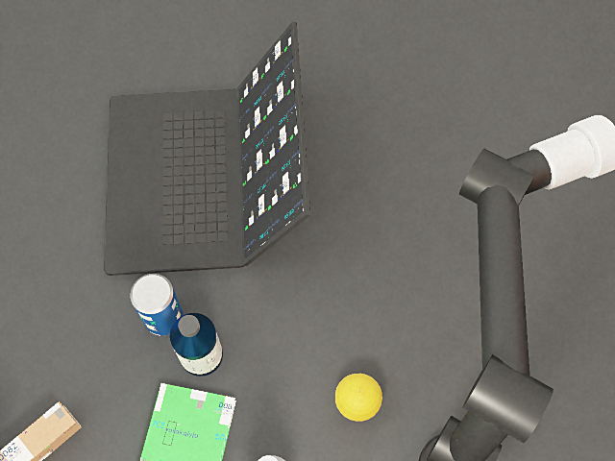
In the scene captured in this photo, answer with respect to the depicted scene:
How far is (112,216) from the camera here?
1474mm

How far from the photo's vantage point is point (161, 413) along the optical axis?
4.354ft

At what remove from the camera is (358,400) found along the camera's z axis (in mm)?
1288

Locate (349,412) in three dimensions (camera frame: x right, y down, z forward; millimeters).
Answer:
(64, 279, 1296)

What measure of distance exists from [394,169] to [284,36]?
30.8cm

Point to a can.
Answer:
(156,303)

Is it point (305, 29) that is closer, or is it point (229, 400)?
point (229, 400)

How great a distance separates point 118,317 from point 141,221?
173 mm

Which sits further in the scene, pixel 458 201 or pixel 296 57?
pixel 458 201

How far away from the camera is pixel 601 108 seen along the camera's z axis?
62.07 inches

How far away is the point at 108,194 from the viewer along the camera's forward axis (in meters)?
1.49

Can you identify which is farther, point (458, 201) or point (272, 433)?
point (458, 201)

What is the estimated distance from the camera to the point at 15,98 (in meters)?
1.59

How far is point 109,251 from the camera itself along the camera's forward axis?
144.8 centimetres

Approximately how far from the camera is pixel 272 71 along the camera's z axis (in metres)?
1.45

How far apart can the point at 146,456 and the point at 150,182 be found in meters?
0.48

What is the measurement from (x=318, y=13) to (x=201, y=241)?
0.53 metres

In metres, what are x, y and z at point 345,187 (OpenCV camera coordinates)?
(0.068, -0.076, 1.510)
